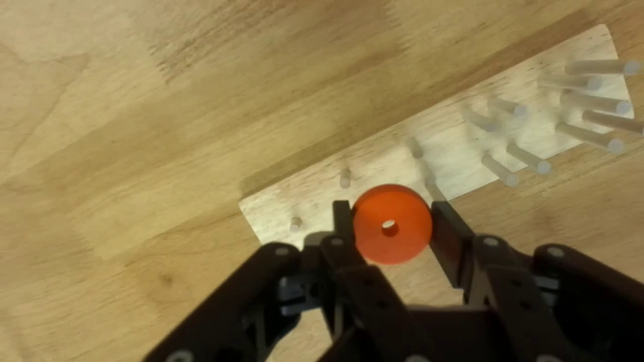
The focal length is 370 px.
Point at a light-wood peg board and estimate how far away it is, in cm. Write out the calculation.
Location: (379, 161)
Edge pixels: (421, 112), (461, 194)
Size in pixels = √((461 - 421)² + (194 - 112)²) = 91 px
Real size ≈ 5.6 cm
Depth = focal length · real size / size in pixels = 370 · 5.6 / 91 = 22.8 cm
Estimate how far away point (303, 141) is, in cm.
22.1
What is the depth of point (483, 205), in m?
0.225
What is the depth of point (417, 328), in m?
0.077
